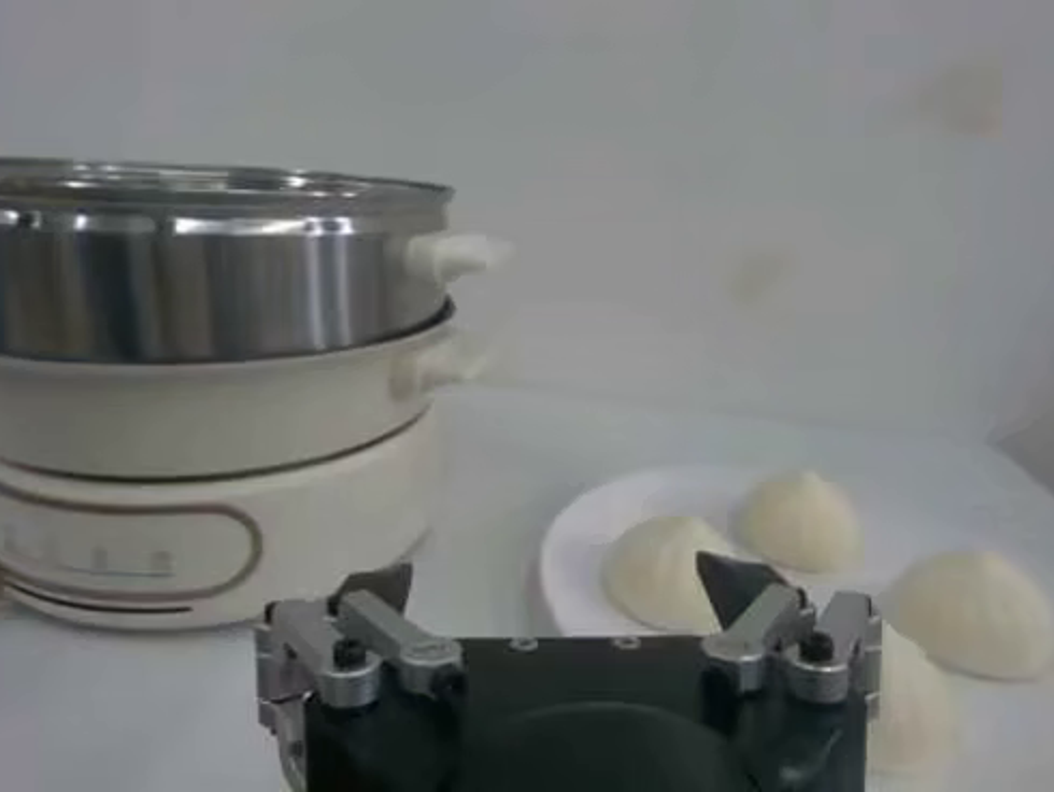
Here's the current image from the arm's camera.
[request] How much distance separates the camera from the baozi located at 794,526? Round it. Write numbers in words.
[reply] eighteen inches
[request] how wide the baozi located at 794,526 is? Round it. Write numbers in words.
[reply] three inches
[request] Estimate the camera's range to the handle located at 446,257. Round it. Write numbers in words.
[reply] fourteen inches
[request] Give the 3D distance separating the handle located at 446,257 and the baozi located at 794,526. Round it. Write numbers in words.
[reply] eleven inches
